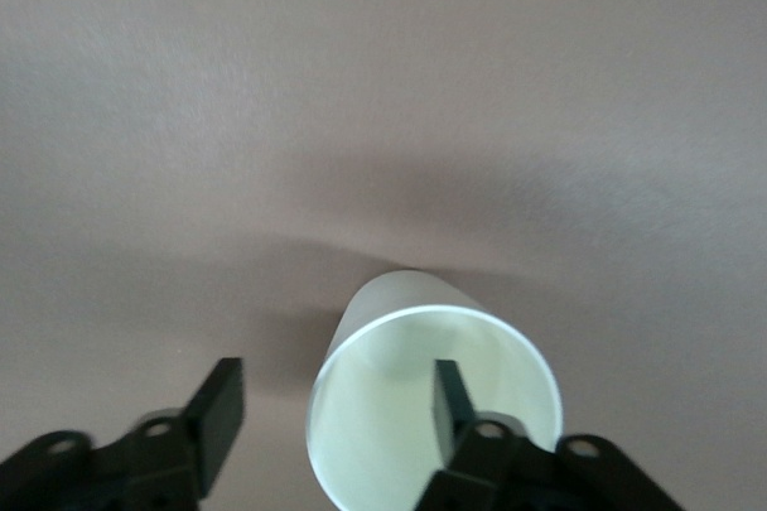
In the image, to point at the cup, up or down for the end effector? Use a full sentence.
To aim directly at the cup, the end effector must shift, in its own camera frame, down.

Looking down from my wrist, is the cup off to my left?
no

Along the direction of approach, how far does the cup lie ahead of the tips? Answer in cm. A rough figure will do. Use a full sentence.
Along the gripper's pointing direction, the cup lies ahead of the fingertips by 2 cm.

